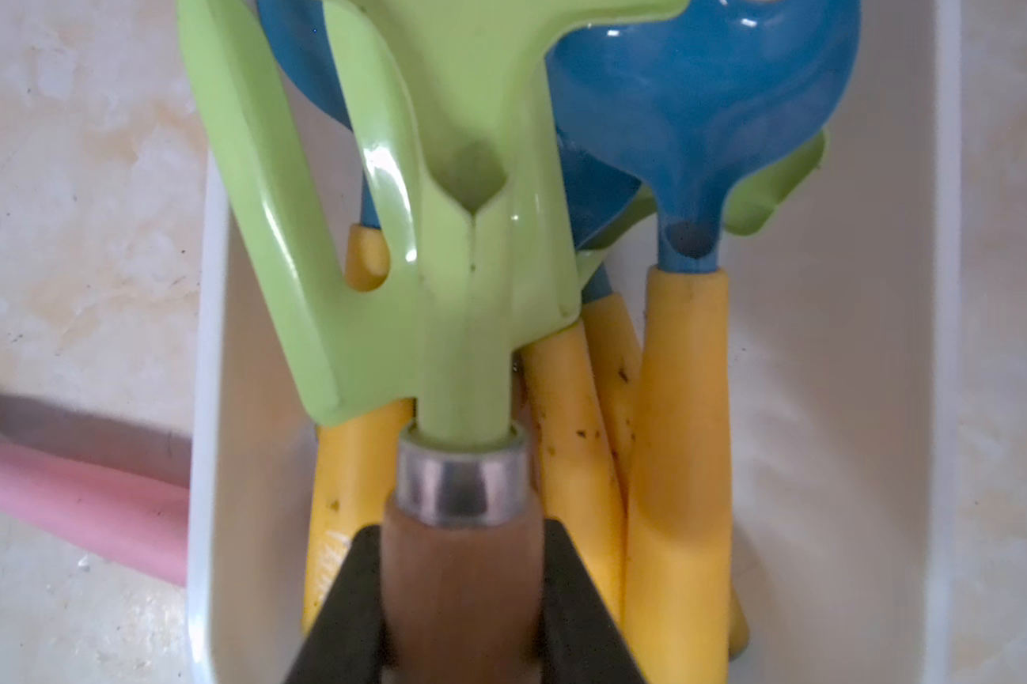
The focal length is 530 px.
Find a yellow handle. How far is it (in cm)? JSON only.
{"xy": [679, 463], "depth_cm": 12.3}
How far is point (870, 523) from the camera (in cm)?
12.6
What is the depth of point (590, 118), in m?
0.115
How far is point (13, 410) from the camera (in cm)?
18.4
